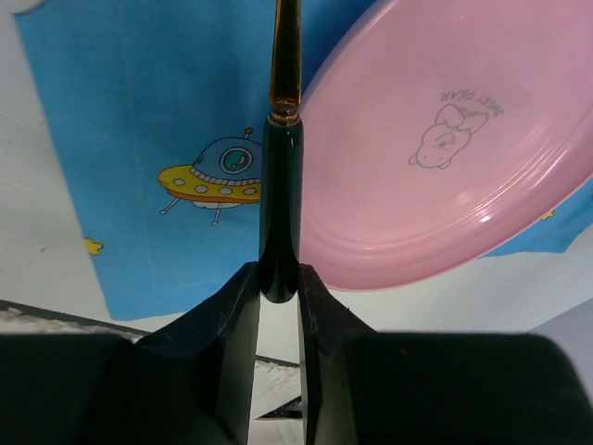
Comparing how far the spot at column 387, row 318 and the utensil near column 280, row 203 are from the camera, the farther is the spot at column 387, row 318.
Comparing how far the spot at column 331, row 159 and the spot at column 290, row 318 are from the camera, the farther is the spot at column 290, row 318.
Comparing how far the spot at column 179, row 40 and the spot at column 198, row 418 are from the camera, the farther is the spot at column 179, row 40.
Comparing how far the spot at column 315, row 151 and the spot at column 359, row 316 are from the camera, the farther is the spot at column 359, row 316.
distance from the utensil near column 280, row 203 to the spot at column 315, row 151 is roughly 56mm
